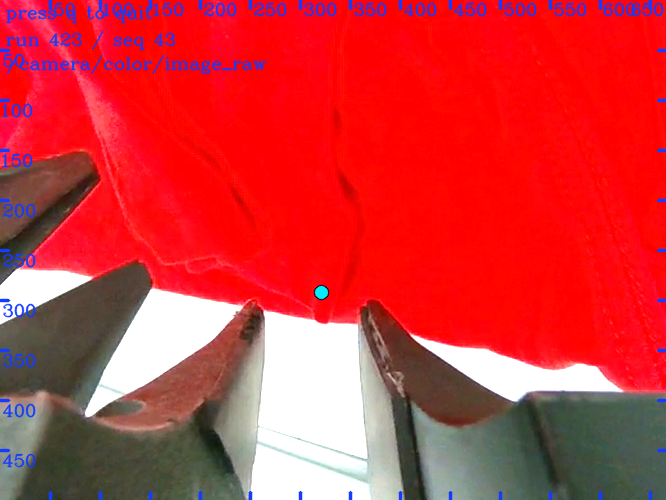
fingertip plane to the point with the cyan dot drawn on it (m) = 0.011
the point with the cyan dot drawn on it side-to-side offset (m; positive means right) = +0.004
